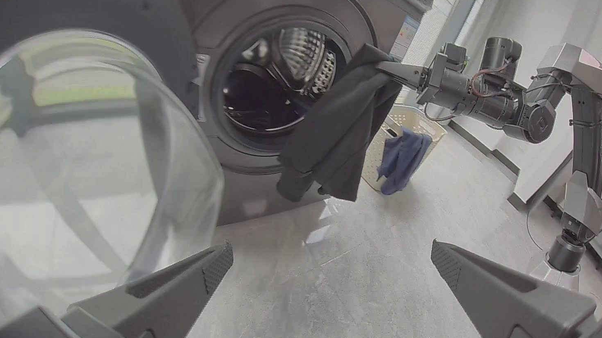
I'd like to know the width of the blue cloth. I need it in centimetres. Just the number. 16.5
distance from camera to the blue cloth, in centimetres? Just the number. 82.1
